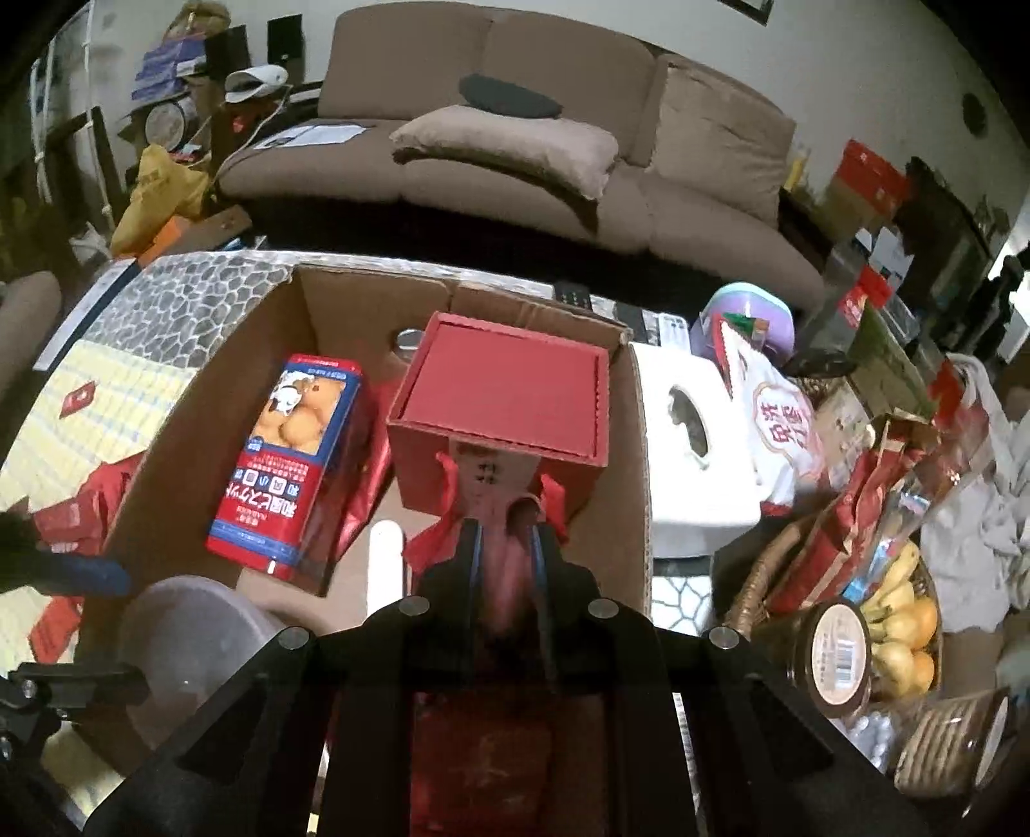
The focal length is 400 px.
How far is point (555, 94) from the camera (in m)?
0.994
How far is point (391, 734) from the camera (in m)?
0.046
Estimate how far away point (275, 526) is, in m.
0.201
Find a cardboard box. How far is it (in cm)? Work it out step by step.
Position in the image: (527, 396)
Edge pixels: (390, 413), (608, 415)
Span in pixels = √((608 - 390)² + (415 - 413)²) = 218 px
True span ≈ 12.6 cm
Distance = focal length · true span / span in pixels = 400 · 12.6 / 218 = 23.1 cm
